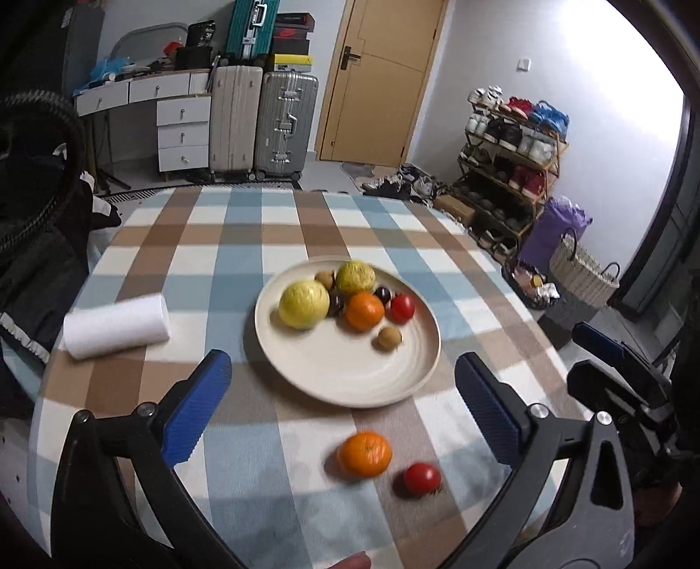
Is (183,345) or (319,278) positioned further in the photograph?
(319,278)

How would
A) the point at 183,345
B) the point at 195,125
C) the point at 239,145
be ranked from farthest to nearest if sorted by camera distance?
the point at 239,145 > the point at 195,125 > the point at 183,345

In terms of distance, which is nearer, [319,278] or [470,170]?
[319,278]

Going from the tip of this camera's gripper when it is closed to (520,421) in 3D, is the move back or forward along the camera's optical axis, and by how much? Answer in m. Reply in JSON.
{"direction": "back", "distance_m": 0.069}

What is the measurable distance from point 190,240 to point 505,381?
1.580ft

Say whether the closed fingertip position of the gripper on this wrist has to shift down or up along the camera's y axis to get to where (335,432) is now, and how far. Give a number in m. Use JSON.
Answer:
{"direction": "down", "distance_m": 0.102}

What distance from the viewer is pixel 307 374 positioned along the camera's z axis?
23.9cm

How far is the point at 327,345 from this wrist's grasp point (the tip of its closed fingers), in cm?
14.7

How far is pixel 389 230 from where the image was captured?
505 mm

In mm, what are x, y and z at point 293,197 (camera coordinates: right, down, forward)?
(-101, -157, 532)

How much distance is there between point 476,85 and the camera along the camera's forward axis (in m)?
1.572

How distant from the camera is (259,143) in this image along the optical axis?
1511mm

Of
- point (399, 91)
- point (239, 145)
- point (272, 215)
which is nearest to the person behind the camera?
point (272, 215)

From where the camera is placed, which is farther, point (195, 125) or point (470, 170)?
point (470, 170)

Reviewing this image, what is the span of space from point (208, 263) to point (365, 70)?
7.362 ft

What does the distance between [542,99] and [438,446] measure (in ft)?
6.595

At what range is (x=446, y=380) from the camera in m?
0.266

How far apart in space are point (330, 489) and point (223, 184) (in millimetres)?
1742

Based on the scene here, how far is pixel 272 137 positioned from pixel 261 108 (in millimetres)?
208

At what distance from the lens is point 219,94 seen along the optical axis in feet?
3.909

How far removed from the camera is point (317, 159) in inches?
87.95

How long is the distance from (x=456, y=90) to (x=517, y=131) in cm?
98.4

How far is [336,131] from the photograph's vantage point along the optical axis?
2.104 metres

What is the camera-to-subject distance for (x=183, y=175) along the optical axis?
1489 millimetres

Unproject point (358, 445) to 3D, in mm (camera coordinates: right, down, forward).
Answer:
(12, 126, 168)

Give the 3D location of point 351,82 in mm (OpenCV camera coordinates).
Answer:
(72, -1585, 1821)

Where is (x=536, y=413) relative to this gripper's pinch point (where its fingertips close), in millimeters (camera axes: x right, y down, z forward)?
(64, 11, -68)
